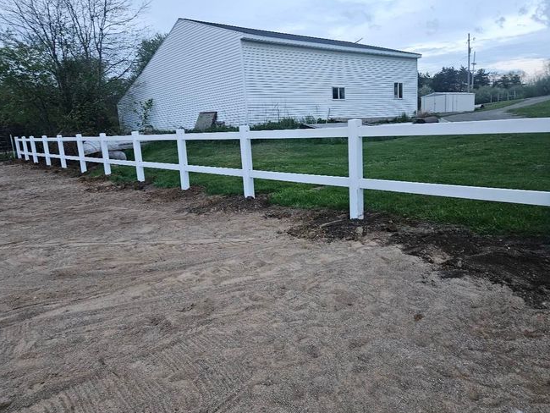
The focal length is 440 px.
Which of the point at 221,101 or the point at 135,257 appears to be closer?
the point at 135,257

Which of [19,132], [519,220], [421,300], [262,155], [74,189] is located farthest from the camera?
[19,132]

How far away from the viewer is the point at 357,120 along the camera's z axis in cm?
554

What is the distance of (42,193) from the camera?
10614 mm

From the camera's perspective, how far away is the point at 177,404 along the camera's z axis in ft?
7.75

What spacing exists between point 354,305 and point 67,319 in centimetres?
226

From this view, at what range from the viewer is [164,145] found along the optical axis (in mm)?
21435

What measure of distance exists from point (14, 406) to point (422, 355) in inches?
93.7

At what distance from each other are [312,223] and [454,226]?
5.76ft

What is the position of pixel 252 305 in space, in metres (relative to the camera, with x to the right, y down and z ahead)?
(-0.18, 0.79, 3.48)

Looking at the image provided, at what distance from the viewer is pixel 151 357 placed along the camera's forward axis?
283 centimetres

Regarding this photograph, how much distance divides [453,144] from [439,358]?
12750mm

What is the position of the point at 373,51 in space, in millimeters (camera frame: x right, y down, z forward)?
(5941, -9344, 26223)

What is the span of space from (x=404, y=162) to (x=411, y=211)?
471 cm

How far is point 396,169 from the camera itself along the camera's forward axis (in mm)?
9006

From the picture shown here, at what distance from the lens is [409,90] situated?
29.4m

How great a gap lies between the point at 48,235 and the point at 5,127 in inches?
1097

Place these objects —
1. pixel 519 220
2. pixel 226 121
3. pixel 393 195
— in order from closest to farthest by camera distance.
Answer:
pixel 519 220 < pixel 393 195 < pixel 226 121

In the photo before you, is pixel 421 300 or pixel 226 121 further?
pixel 226 121

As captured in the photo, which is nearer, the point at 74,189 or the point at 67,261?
the point at 67,261

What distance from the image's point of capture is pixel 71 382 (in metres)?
2.62

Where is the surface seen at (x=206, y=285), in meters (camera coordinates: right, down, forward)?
(-0.62, 0.72, 3.95)

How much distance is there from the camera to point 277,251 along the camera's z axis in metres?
4.77
